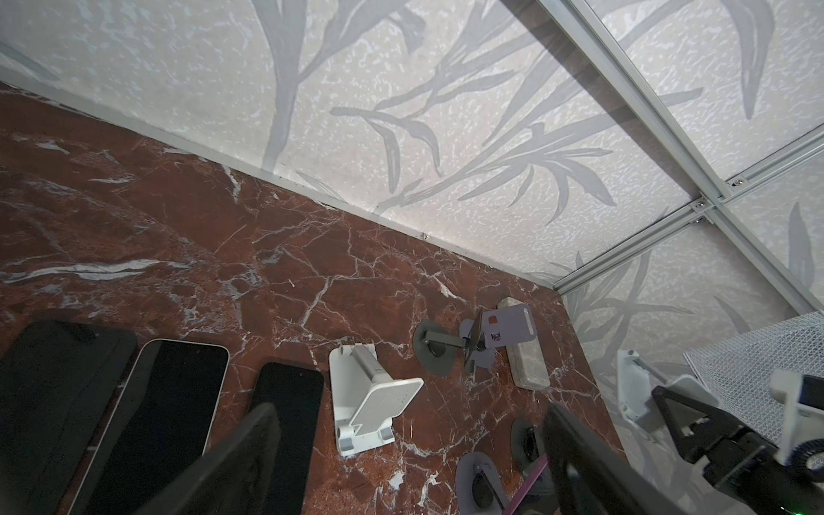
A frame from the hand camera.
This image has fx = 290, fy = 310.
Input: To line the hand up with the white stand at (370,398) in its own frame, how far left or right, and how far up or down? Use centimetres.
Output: left: 3.7 cm, down: 14.9 cm
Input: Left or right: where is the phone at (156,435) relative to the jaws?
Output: left
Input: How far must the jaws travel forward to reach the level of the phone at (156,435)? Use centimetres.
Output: 8.9 cm
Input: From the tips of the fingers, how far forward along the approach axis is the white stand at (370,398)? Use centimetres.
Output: 12.6 cm
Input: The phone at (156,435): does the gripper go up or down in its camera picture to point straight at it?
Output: down
